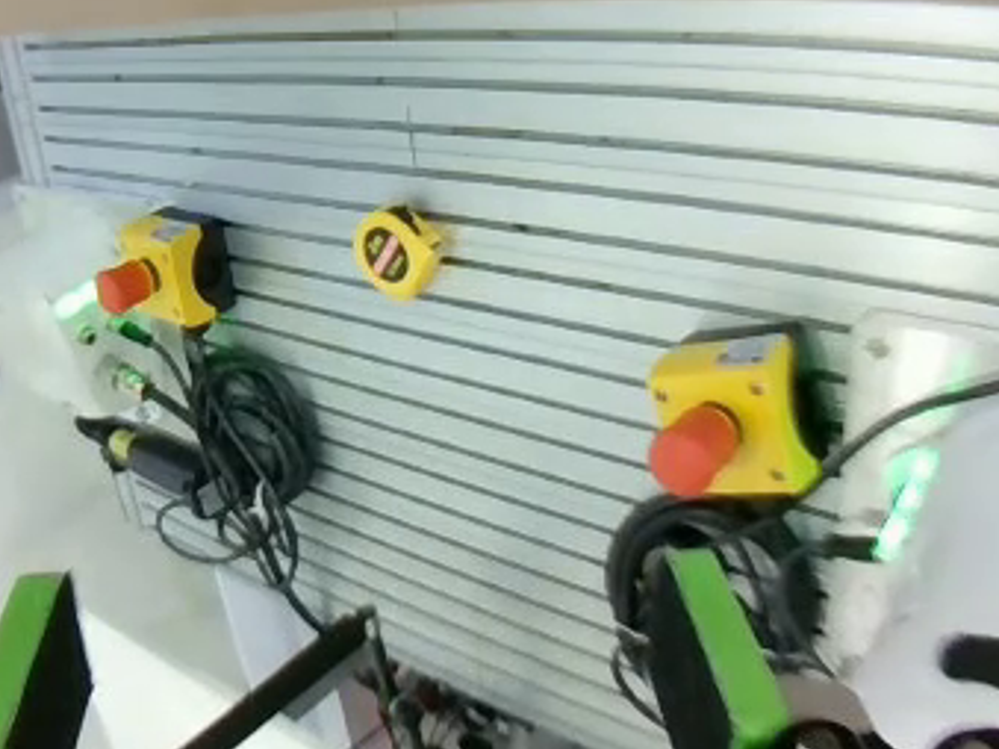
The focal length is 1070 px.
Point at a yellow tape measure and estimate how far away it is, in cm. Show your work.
Location: (399, 246)
Endpoints: (367, 218), (430, 281)
Apparent span = sqrt((430 - 367)^2 + (281 - 218)^2) = 89 px
Actual span: about 6.0 cm
Depth = focal length * actual span / apparent span = 1070 * 6.0 / 89 = 72.1 cm
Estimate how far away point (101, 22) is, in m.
0.630
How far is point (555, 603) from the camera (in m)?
0.770
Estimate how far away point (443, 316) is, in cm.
73.8
